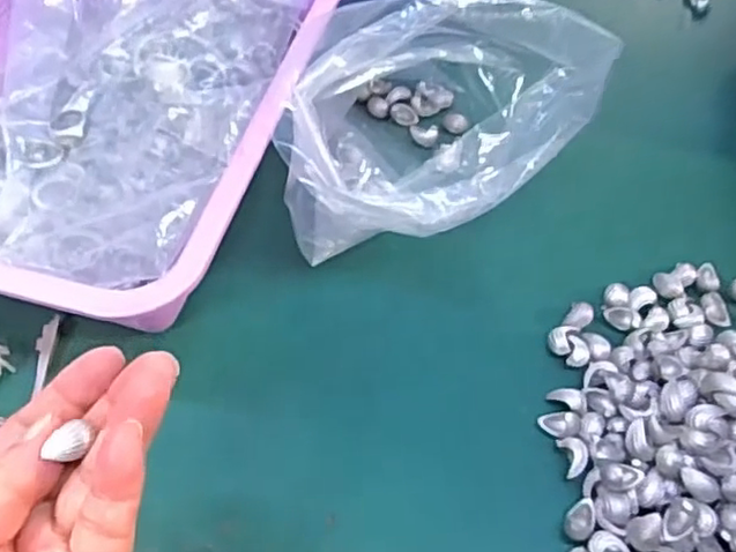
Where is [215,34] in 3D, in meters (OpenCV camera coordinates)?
(-0.099, -0.157, 0.458)

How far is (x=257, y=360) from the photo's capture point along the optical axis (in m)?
0.389

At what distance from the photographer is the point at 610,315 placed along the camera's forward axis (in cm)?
40.0

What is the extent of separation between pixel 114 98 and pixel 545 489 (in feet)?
1.076

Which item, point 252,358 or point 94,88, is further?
point 94,88

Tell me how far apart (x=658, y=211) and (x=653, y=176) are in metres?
0.032

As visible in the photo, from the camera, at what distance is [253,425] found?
369 mm

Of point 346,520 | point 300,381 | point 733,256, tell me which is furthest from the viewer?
point 733,256

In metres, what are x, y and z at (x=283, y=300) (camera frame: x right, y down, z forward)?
(-0.049, 0.014, 0.410)

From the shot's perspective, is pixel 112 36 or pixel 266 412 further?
pixel 112 36

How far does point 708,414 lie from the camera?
0.344 m

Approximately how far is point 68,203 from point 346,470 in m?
0.208

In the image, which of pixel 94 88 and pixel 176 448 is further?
pixel 94 88

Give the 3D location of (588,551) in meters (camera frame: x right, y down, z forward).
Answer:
(0.099, 0.124, 0.333)

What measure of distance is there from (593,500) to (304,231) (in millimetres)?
198

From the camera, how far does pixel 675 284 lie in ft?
1.350

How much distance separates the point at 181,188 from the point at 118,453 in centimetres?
22.0

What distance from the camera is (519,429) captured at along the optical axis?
0.368 meters

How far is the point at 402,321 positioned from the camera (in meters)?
0.397

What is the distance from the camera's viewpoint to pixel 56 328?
0.379 metres

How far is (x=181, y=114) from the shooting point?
418mm

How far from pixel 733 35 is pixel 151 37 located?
416mm

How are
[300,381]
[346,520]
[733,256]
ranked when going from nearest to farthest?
[346,520] → [300,381] → [733,256]
